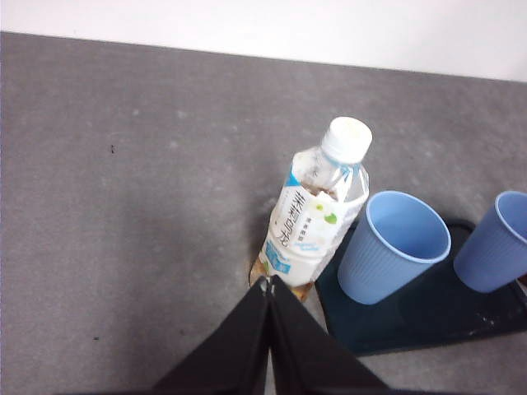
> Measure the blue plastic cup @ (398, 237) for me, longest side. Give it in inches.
approximately 4.7in
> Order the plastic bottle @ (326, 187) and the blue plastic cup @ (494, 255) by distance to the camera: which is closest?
the plastic bottle
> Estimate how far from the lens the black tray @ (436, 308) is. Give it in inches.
approximately 16.6in
